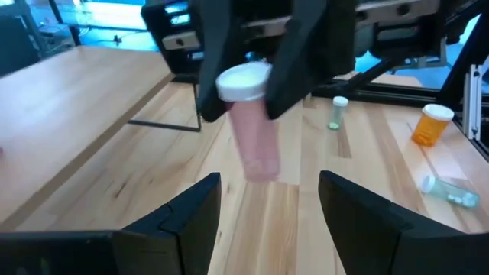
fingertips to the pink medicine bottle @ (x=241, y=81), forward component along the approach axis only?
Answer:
~1.3cm.
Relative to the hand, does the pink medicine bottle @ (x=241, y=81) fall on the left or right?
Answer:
Left.
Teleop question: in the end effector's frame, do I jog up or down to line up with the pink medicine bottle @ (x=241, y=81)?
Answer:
Up.
